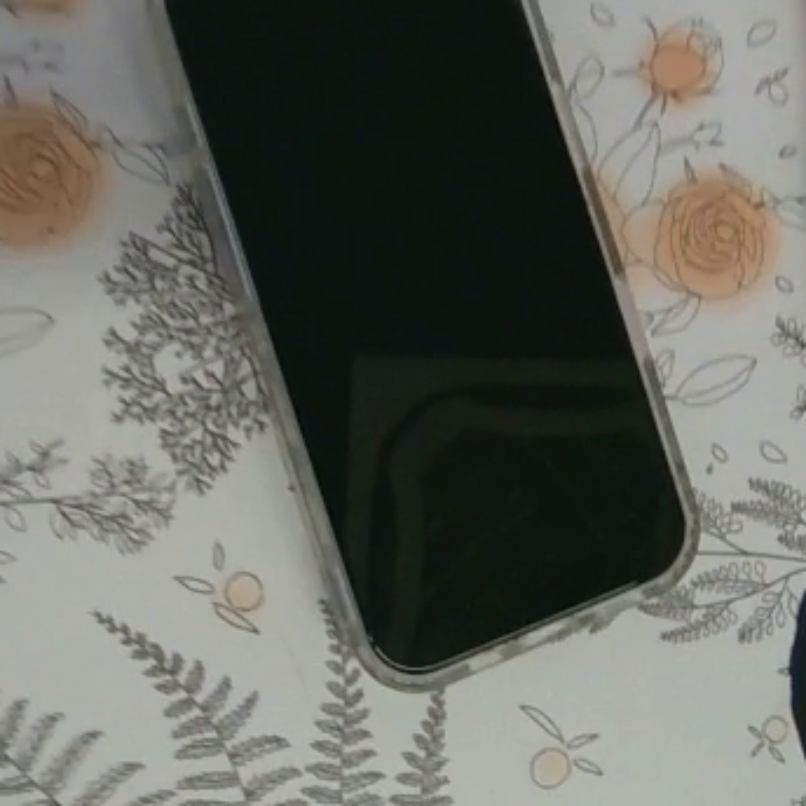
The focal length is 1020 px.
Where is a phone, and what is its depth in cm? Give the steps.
Position in the image: (453, 354)
Edge pixels: (259, 331), (602, 221)
Size in the image = √((602 - 259)² + (331 - 221)²) = 360 px
Actual size ≈ 7.3 cm
Depth = focal length · actual size / size in the image = 1020 · 7.3 / 360 = 20.7 cm
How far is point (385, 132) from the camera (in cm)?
19.7
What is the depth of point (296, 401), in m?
0.190
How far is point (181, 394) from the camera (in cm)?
19.5
